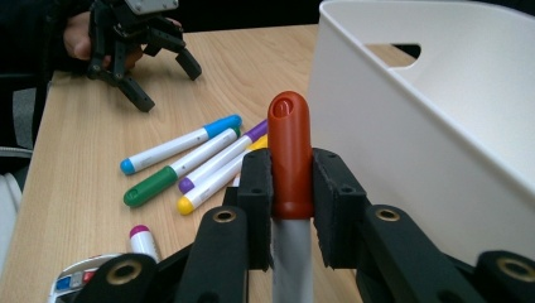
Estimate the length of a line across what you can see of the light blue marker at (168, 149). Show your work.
Physical size ≈ 13.3 cm
Endpoints: (121, 169), (241, 119)
Size in the image = √((241 − 121)² + (169 − 119)²) = 130 px
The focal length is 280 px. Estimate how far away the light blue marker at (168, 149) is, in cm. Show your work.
Depth = focal length × physical size ÷ size in the image = 280 × 13.3 ÷ 130 = 28.6 cm
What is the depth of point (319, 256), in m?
0.216
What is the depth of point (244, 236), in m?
0.062
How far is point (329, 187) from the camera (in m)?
0.077
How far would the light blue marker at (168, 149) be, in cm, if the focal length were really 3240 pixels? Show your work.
Depth = focal length × physical size ÷ size in the image = 3240 × 13.3 ÷ 130 = 331.5 cm
